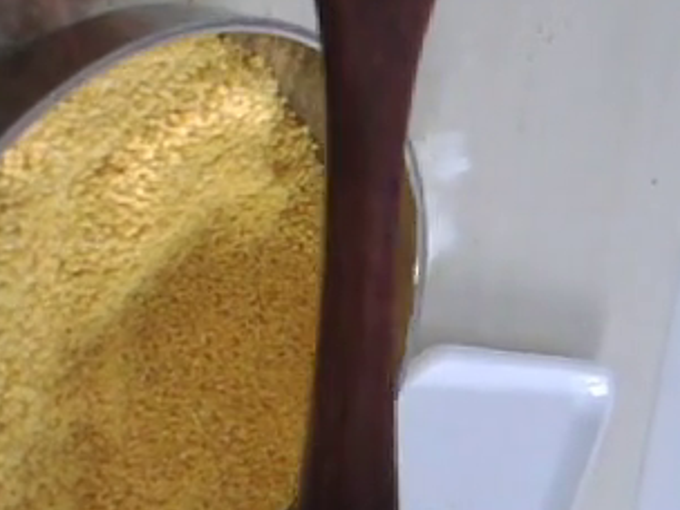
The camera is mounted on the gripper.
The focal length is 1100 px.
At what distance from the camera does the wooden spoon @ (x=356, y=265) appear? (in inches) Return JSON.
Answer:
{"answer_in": 4.1}
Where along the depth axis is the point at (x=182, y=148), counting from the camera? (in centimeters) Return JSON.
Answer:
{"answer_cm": 21.4}
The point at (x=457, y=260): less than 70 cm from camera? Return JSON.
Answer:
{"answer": true}
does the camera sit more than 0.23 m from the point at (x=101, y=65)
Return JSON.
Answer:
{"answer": false}
